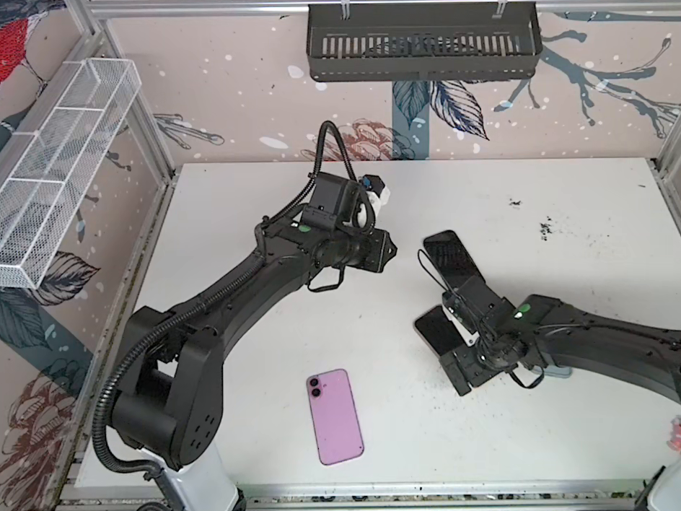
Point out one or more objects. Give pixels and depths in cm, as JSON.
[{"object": "white mesh tray", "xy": [9, 245], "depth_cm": 71.1}, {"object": "black wire basket", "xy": [343, 44], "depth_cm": 95.8}, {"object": "purple phone", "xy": [336, 430], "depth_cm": 85.5}]
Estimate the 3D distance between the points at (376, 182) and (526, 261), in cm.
41.5
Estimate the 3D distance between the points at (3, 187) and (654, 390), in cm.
83.9
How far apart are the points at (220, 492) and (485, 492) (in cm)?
41.2
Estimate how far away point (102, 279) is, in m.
1.03
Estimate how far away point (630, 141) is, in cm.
122.3
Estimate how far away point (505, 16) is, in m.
0.94
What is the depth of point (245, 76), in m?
1.10
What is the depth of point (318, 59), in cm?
94.2
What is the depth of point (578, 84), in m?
1.12
